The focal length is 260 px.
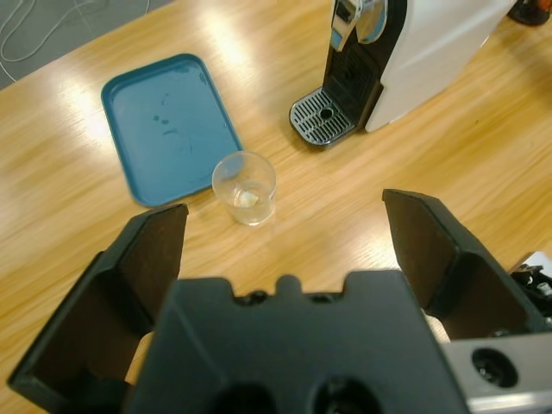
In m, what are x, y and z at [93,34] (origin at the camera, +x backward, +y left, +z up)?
(-1.397, 1.055, 1.057)

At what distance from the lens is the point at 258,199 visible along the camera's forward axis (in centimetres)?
37.0

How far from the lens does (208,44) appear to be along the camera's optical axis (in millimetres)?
440

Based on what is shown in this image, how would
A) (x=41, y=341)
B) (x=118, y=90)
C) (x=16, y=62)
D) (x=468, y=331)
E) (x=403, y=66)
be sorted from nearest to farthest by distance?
(x=41, y=341) < (x=468, y=331) < (x=403, y=66) < (x=118, y=90) < (x=16, y=62)

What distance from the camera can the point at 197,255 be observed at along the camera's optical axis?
1.150 ft

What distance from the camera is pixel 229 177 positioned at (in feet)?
1.117

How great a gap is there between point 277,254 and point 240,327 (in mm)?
304

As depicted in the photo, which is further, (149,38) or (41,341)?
(149,38)

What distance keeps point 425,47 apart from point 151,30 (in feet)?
1.478

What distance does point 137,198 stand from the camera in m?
0.360

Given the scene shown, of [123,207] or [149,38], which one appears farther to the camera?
[149,38]

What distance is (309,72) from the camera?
42.6 cm

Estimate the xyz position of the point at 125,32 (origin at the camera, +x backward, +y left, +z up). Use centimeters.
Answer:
(-44.6, 27.7, 33.9)

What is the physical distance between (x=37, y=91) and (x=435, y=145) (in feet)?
2.139

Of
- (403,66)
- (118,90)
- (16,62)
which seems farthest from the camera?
(16,62)

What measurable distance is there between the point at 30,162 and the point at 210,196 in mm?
284

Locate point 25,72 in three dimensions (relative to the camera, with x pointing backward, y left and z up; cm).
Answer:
(-134.7, 141.5, 83.7)

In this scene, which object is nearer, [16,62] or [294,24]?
[294,24]

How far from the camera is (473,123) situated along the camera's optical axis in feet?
1.322

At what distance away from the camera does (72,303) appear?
0.205ft

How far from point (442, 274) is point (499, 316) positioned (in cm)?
1.8

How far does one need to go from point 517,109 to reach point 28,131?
788mm

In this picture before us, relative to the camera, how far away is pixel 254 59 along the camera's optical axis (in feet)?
1.418
